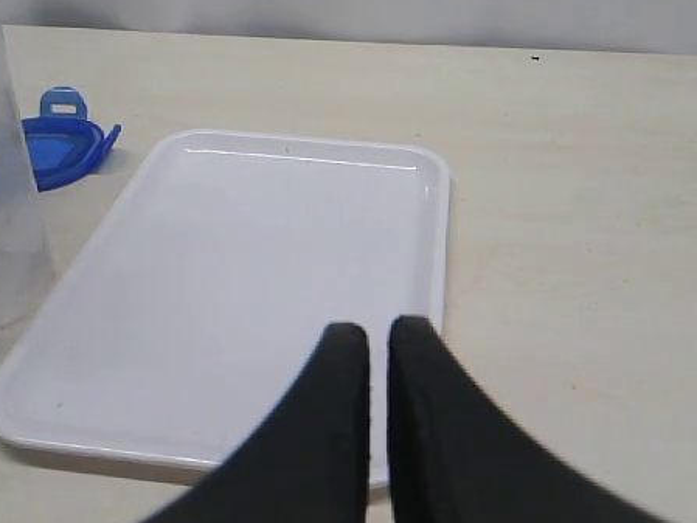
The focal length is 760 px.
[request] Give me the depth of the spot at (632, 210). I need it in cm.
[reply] Approx. 48.7cm.
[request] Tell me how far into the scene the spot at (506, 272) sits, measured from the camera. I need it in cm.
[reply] Approx. 43.4cm.
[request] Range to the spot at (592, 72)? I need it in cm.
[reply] Approx. 65.6cm.
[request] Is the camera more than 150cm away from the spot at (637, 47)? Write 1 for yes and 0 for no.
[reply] 0
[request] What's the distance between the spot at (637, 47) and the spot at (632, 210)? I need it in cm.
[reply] Approx. 26.0cm.
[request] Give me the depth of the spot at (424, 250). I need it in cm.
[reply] Approx. 44.4cm.
